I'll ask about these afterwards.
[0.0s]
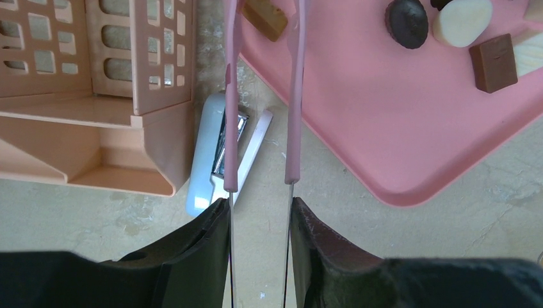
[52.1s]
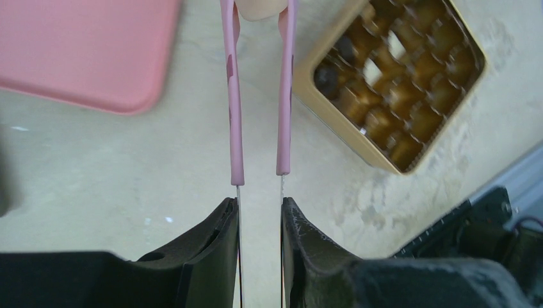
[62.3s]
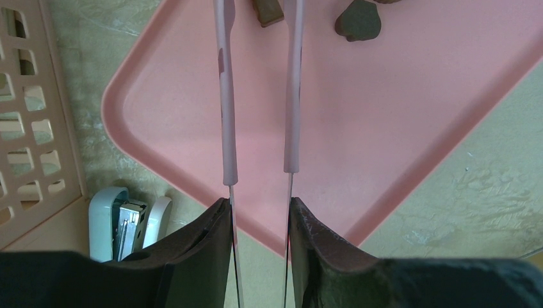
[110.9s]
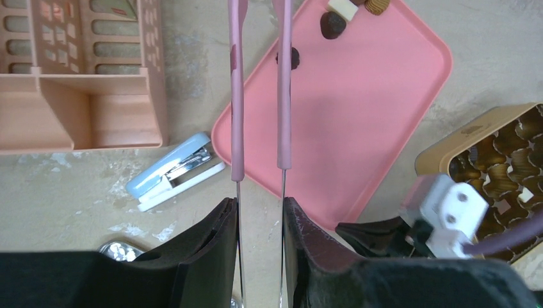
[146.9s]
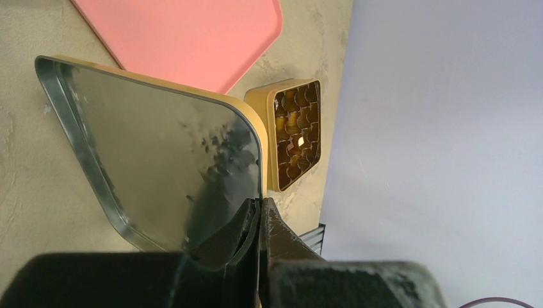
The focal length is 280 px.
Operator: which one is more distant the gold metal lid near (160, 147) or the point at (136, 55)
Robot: the point at (136, 55)
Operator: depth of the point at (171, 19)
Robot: roughly 12.6 in
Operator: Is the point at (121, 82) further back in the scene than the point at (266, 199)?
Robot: yep
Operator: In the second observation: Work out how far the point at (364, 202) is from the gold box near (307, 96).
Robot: roughly 7.0 in
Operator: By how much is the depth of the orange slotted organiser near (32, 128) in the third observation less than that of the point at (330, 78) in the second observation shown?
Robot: 5.3 in
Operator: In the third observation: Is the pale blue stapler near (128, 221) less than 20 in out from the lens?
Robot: yep
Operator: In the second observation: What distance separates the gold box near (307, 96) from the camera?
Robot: roughly 11.6 in
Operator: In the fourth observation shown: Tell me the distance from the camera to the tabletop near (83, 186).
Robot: roughly 12.0 in
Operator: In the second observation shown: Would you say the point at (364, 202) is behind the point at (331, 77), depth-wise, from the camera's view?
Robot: yep
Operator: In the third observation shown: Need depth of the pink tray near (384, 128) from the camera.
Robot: roughly 8.2 in
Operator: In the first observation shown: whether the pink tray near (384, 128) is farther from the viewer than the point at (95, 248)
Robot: nope
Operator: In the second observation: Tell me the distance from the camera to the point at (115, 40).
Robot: roughly 9.9 in
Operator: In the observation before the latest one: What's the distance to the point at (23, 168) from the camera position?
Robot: roughly 11.5 in
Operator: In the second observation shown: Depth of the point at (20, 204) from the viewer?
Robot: roughly 10.0 in
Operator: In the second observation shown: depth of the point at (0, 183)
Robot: roughly 9.6 in
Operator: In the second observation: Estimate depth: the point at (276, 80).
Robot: roughly 12.2 in
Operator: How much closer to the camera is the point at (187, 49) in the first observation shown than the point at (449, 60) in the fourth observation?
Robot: 7.3 in
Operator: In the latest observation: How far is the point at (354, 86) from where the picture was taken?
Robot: roughly 32.4 in
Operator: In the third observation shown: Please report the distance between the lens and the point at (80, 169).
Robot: roughly 7.9 in
